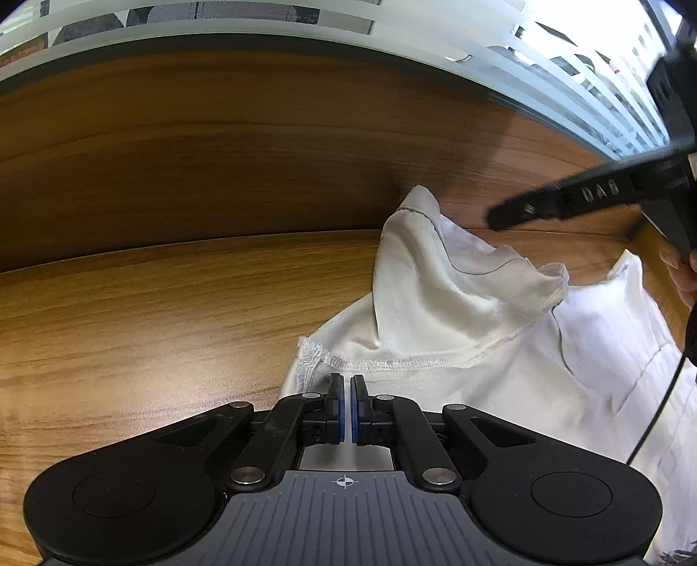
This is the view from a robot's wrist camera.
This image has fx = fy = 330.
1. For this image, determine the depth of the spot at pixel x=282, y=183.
0.211 m
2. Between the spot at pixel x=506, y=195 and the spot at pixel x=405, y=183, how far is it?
0.124 m
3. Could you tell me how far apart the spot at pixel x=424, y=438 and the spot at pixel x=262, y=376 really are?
0.129 m
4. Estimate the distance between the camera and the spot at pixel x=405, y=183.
0.245 m
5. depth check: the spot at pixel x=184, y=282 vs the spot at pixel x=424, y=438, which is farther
the spot at pixel x=184, y=282
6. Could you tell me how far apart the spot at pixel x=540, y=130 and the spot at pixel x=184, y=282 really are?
0.321 m
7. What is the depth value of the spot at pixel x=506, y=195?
0.290 m
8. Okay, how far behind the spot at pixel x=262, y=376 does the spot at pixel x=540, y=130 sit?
0.047 m
